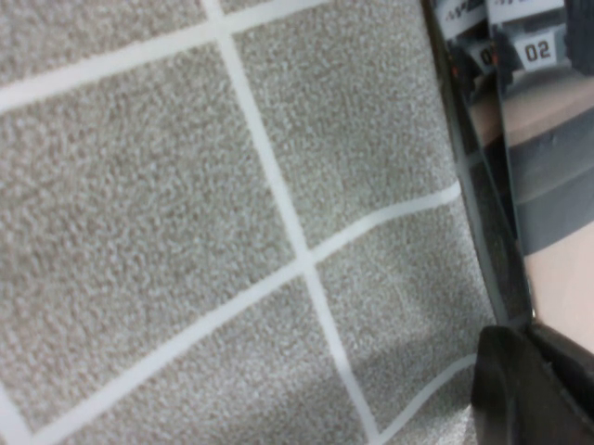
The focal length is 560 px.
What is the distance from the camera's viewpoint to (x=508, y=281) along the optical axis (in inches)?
4.64

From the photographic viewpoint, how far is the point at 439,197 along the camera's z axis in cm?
10.7

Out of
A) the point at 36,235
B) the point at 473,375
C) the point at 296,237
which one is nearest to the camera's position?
the point at 36,235

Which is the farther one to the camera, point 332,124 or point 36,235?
point 332,124

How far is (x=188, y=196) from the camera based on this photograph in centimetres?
7.8

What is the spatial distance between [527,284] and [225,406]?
70 millimetres

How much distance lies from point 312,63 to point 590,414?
6.7cm

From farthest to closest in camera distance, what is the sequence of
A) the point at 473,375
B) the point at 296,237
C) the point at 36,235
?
the point at 473,375
the point at 296,237
the point at 36,235

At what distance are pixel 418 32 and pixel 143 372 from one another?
7.2cm

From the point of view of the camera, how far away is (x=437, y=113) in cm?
10.4

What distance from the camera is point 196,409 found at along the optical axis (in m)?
0.082

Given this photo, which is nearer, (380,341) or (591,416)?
(591,416)

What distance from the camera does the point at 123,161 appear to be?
0.074 metres

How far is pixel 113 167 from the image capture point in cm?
7.3

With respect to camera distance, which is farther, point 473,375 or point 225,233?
point 473,375

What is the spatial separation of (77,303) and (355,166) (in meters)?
0.050

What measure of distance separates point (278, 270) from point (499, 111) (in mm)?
53

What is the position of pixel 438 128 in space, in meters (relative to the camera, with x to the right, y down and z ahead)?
(0.027, -0.019, 0.104)

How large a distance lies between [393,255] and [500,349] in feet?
0.082

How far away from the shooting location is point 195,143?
79 mm

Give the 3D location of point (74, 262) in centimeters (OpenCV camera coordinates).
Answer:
(-2.7, 0.4, 7.1)

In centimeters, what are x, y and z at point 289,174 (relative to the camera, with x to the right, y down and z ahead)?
(-0.1, -0.9, 9.0)

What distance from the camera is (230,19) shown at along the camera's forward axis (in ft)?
0.273
